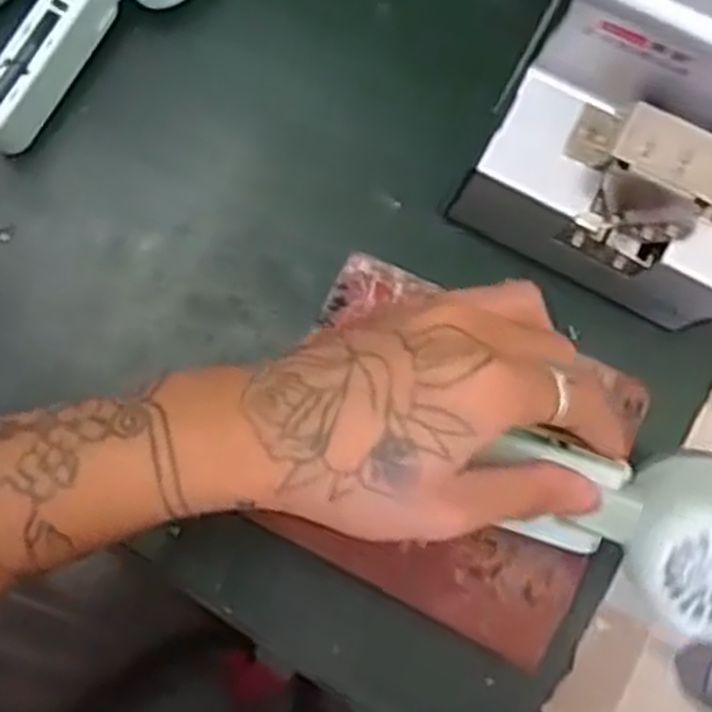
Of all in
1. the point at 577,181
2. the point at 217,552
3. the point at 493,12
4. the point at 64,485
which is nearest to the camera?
the point at 64,485

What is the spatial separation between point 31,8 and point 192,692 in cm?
41.7

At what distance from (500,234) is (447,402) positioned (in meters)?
0.158

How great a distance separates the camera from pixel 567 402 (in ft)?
1.100

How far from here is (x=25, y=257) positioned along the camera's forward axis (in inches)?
17.72

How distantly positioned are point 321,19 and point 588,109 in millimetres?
171

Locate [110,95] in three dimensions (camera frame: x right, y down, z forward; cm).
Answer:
(-13.3, -14.2, 45.6)

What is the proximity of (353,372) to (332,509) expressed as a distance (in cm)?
4.8

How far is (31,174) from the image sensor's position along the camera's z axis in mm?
457

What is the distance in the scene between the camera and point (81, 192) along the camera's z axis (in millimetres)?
447

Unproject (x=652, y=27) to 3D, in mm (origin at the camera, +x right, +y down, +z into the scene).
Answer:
(109, -123, 333)

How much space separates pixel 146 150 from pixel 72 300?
3.54 inches

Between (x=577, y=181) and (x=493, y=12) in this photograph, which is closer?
(x=577, y=181)

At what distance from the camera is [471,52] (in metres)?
0.475

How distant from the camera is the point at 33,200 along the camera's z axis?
45.2cm

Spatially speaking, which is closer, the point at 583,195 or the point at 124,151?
the point at 583,195

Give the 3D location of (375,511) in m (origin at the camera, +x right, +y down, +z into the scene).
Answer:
(0.005, 0.052, 0.320)

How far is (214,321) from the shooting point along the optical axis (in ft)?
1.469

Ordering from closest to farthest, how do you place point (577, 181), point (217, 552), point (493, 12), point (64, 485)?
point (64, 485) < point (577, 181) < point (217, 552) < point (493, 12)

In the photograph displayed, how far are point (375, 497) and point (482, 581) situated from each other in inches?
4.19

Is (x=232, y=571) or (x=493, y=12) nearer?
(x=232, y=571)

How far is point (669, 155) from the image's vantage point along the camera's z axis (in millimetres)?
362

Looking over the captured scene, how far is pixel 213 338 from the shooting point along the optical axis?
1.471ft
